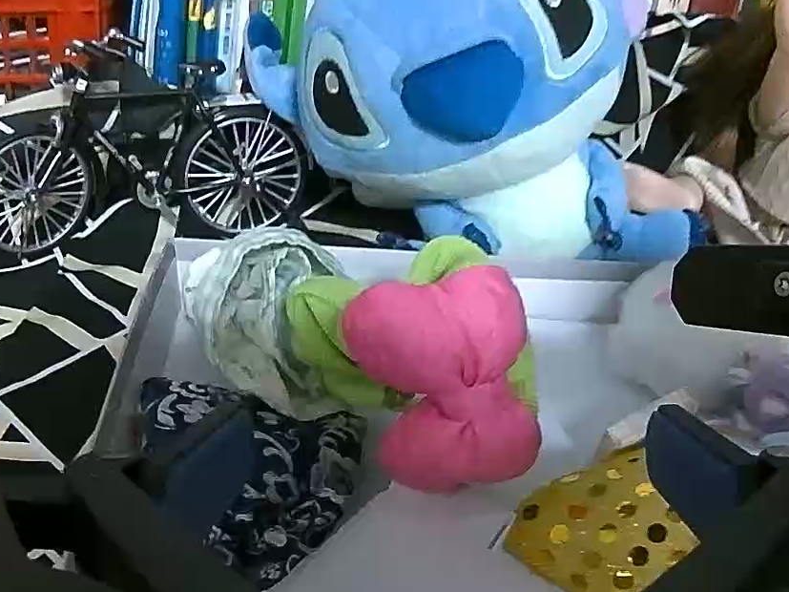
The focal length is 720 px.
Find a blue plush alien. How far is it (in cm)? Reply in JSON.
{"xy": [460, 70], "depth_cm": 26.2}
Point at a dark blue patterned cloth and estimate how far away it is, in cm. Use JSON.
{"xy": [288, 490], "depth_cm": 19.1}
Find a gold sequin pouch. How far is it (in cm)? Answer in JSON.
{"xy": [603, 528], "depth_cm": 19.7}
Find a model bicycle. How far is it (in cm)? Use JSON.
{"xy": [145, 175], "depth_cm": 33.7}
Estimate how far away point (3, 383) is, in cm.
23.7
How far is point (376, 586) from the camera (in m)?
0.150
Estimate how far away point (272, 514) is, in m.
0.180
